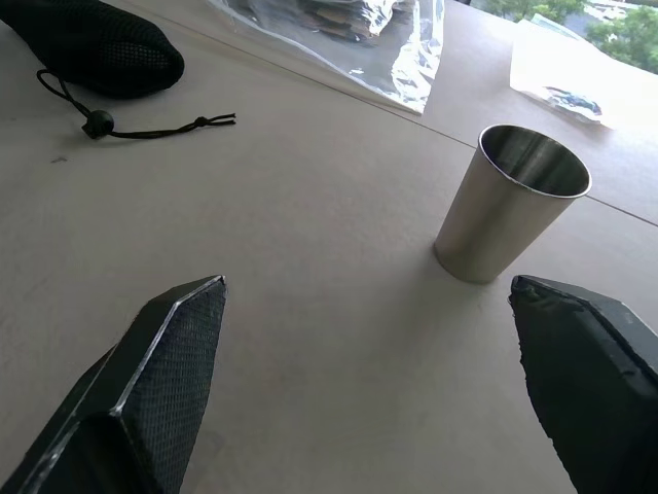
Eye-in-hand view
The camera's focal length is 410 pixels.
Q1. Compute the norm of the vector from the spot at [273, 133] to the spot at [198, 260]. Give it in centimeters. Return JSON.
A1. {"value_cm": 12.5}

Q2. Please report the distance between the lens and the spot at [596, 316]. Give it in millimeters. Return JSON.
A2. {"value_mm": 71}

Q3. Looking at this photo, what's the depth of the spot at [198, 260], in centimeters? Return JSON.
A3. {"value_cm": 20.9}

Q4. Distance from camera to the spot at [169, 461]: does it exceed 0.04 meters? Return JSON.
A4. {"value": true}

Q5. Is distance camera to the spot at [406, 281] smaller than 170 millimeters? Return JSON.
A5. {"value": false}

